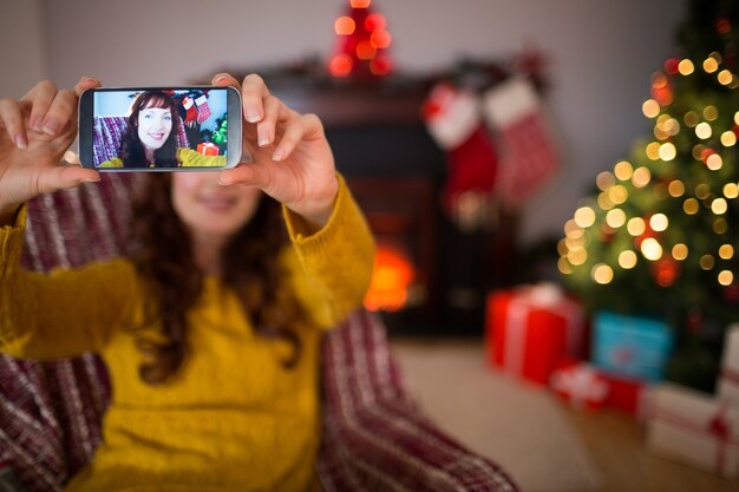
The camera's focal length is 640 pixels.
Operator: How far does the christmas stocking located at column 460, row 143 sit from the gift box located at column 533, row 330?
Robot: Approx. 2.4ft.
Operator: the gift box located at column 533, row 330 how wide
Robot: Approx. 1.1ft.
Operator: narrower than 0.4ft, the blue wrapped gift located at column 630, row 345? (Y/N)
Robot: N.
